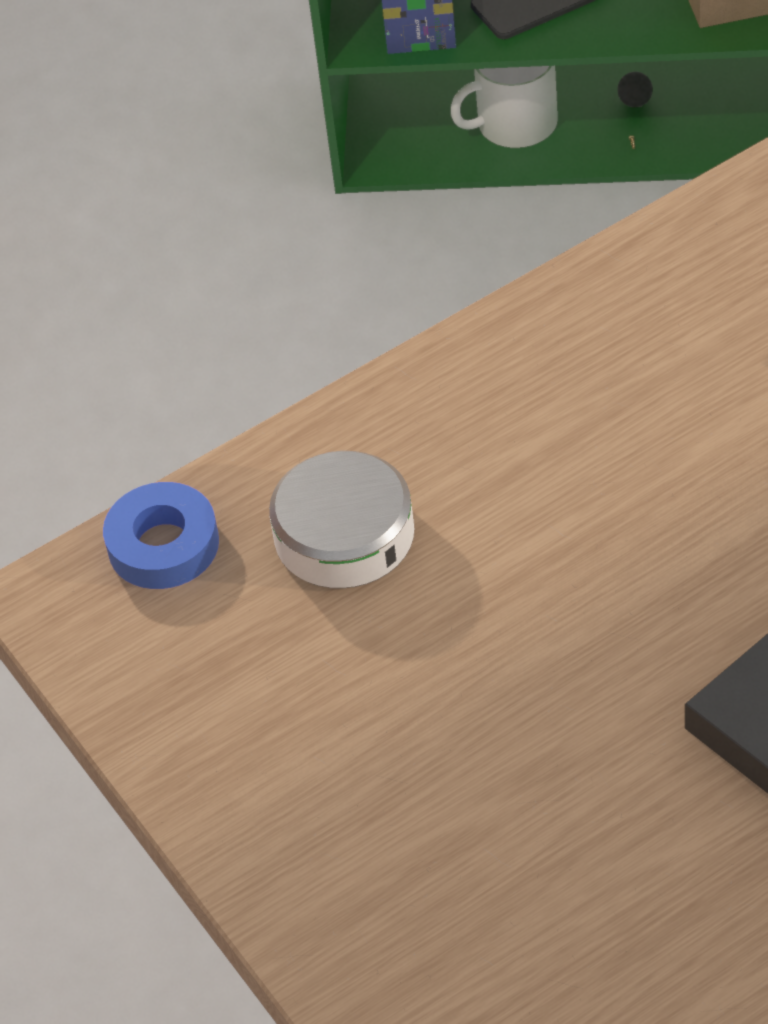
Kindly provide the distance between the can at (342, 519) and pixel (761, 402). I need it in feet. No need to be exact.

1 ft.

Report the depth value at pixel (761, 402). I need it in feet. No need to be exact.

6 ft.

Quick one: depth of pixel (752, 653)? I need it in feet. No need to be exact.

5 ft.

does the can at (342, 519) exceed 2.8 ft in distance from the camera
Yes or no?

Yes.

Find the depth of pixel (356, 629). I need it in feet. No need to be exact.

5 ft.

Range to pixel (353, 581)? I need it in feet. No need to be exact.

5 ft.

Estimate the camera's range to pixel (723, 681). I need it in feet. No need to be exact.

5 ft.

